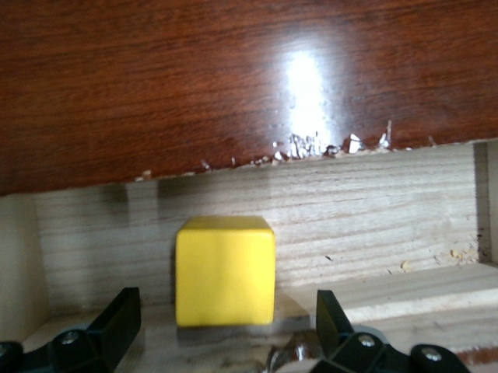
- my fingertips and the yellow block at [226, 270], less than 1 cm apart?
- no
